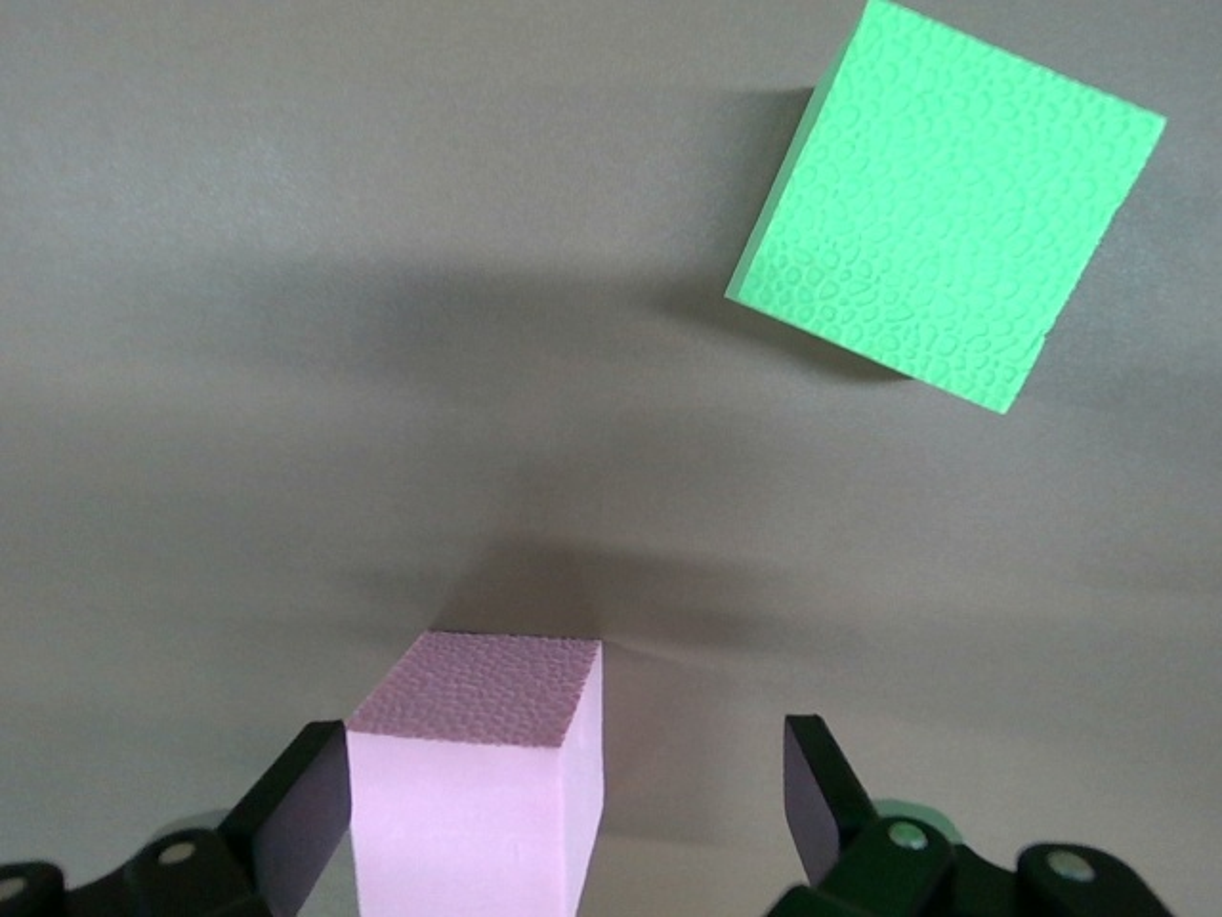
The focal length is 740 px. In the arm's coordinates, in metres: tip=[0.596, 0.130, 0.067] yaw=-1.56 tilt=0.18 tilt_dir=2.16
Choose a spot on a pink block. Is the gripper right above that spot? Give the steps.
Pink block: pixel (478, 740)
Where the gripper would land: (612, 604)
Offset right in the picture ≈ -0.026 m
Offset up in the picture ≈ -0.015 m
Picture right, in the arm's axes = (cos(yaw), sin(yaw)) = (cos(-1.56), sin(-1.56)) = (0.011, -1.000)
Picture up, in the arm's axes = (-sin(yaw), cos(yaw)) = (1.000, 0.011)
Move = offset right × picture right + offset up × picture up = -0.026 × (0.011, -1.000) + (-0.015) × (1.000, 0.011) = (-0.015, 0.026) m
Target = tip + move = (0.596, 0.130) + (-0.015, 0.026) = (0.581, 0.156) m
Distance to move = √((-0.015)² + 0.026²) = 0.030 m
Lined up (within 0.02 m)? 0.030 ≥ 0.02, so no
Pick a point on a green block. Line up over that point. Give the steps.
Green block: pixel (957, 176)
Where the gripper would land: (612, 604)
Offset right in the picture ≈ 0.076 m
Offset up in the picture ≈ 0.115 m
Picture right, in the arm's axes = (cos(yaw), sin(yaw)) = (cos(-1.56), sin(-1.56)) = (0.011, -1.000)
Picture up, in the arm's axes = (-sin(yaw), cos(yaw)) = (1.000, 0.011)
Move = offset right × picture right + offset up × picture up = 0.076 × (0.011, -1.000) + 0.115 × (1.000, 0.011) = (0.116, -0.075) m
Target = tip + move = (0.596, 0.130) + (0.116, -0.075) = (0.712, 0.055) m
Distance to move = √(0.116² + (-0.075)²) = 0.138 m
Lined up to begin with (within 0.02 m)? 0.138 ≥ 0.02, so no
